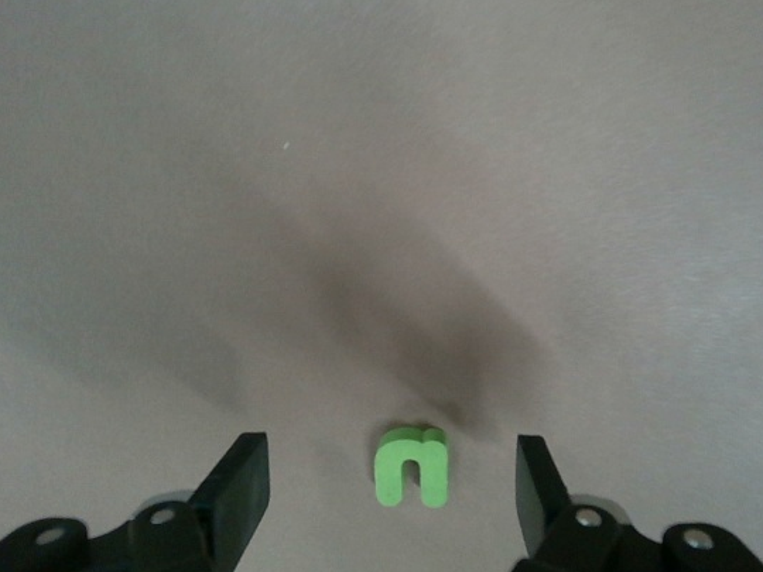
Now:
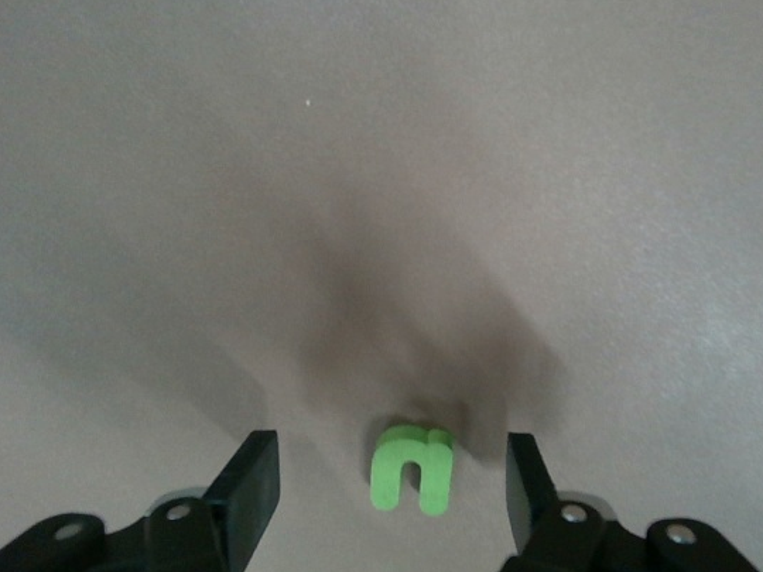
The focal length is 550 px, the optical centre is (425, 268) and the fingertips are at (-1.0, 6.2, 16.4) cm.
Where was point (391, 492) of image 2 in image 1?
[394, 488]
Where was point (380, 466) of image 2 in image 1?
[382, 465]
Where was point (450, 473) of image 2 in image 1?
[446, 468]
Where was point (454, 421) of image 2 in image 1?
[447, 420]
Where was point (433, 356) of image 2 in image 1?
[423, 359]
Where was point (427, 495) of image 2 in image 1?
[427, 489]
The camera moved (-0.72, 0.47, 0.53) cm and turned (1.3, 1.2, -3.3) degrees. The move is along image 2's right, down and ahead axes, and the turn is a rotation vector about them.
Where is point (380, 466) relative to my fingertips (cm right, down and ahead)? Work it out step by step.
Same point in image 1: (382, 465)
Lens distortion: small
Without the rotation = (382, 465) rotated by (-1.3, -1.2, 3.3) degrees = (358, 476)
Parallax in x = 358 − 380 = -22 px
Pixels from centre = 358 − 425 = -67 px
Depth = (focal length × move right − pixels from centre × move ahead) ÷ parallax = (550 × (-0.72) − (-67) × 0.53) ÷ (-22) = (-396 − (-35.51)) ÷ (-22) = -360.49 ÷ (-22) = 16.4 cm
Right of the camera = (x − centre x) × depth ÷ focal length = (380 − 425) × 16.4 ÷ 550 = -1.3 cm
Down from the camera = (y − centre y) × depth ÷ focal length = (466 − 268) × 16.4 ÷ 550 = 5.9 cm
From the fingertips = (right, down, depth) − fingertips = (-1.3, 5.9, 16.4) − (-1.0, 6.2, 16.4) = (-0.3, -0.3, 0.0) cm
Between the fingers? yes
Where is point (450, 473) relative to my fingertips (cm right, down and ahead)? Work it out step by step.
Same point in image 1: (446, 468)
Lens distortion: small
Without the rotation = (446, 468) rotated by (-1.3, -1.2, 3.3) degrees = (423, 483)
Parallax in x = 423 − 450 = -27 px
Pixels from centre = 423 − 425 = -2 px
Depth = (focal length × move right − pixels from centre × move ahead) ÷ parallax = (550 × (-0.72) − (-2) × 0.53) ÷ (-27) = (-396 − (-1.06)) ÷ (-27) = -394.94 ÷ (-27) = 14.6 cm
Right of the camera = (x − centre x) × depth ÷ focal length = (450 − 425) × 14.6 ÷ 550 = 0.7 cm
Down from the camera = (y − centre y) × depth ÷ focal length = (473 − 268) × 14.6 ÷ 550 = 5.4 cm
From the fingertips = (right, down, depth) − fingertips = (0.7, 5.4, 14.6) − (-1.0, 6.2, 16.4) = (1.7, -0.8, -1.8) cm
Between the fingers? yes
